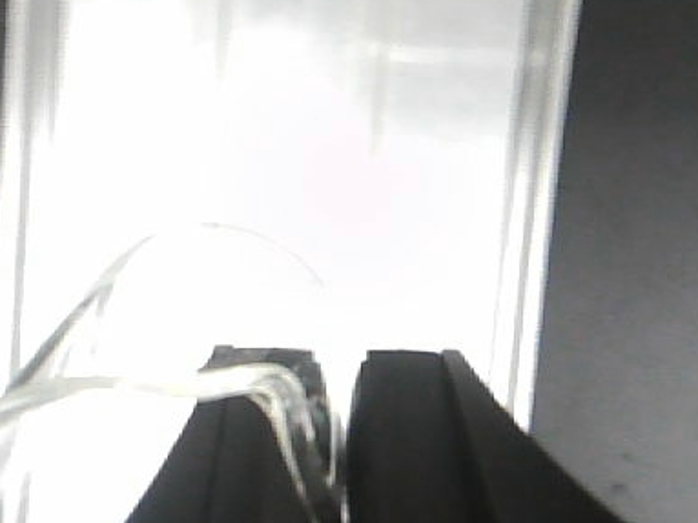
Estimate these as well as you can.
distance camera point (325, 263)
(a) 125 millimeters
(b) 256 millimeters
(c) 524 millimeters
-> b
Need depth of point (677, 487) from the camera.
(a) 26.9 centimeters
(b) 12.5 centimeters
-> a
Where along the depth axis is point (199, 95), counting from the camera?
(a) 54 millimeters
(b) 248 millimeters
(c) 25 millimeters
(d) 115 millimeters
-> b
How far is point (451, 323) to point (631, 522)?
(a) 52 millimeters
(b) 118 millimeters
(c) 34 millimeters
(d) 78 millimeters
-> d
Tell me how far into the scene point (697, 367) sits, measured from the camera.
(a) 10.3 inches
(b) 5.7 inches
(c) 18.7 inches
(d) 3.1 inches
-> a
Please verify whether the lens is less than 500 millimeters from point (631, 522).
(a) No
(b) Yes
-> b
